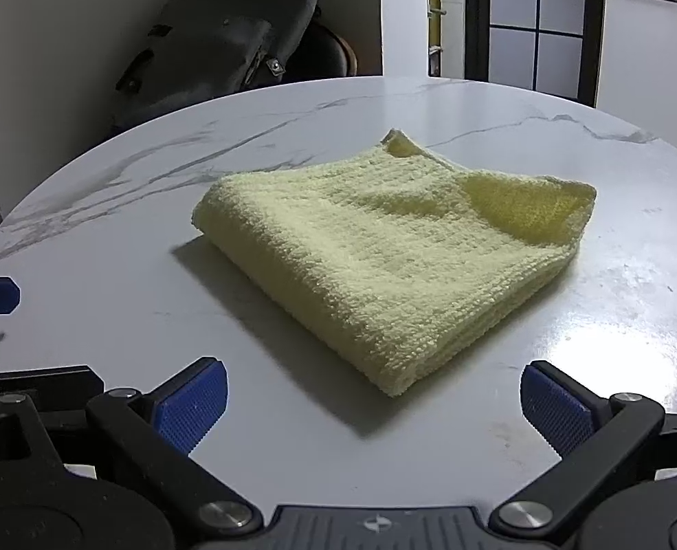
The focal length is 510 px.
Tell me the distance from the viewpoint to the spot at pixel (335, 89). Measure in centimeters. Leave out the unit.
53.5
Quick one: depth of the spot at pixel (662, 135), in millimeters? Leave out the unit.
1699
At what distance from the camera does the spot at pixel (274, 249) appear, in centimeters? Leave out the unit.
23.7
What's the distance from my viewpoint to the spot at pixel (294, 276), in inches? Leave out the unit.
8.8
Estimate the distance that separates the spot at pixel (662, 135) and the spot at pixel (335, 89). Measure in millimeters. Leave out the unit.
1786
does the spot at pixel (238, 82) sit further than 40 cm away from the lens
Yes
